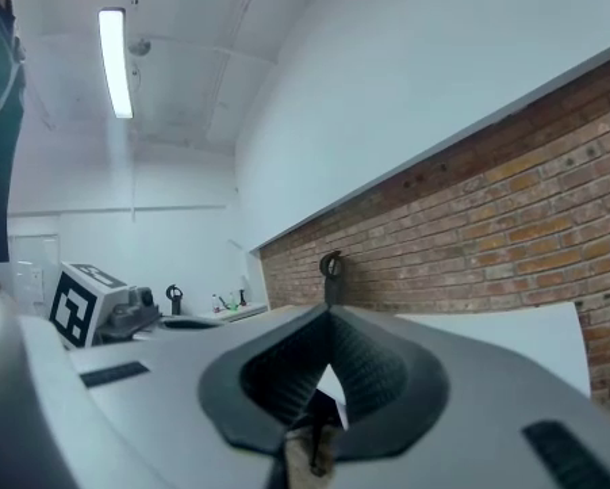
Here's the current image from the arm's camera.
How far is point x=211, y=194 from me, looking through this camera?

Around 100.2 in.

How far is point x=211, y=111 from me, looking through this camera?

Around 82.5 in.

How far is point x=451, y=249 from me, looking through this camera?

Around 28.0 in.

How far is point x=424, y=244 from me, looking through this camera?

Around 32.0 in.

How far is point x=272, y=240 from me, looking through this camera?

Around 79.9 in.

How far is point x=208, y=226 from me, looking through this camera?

Around 96.6 in.

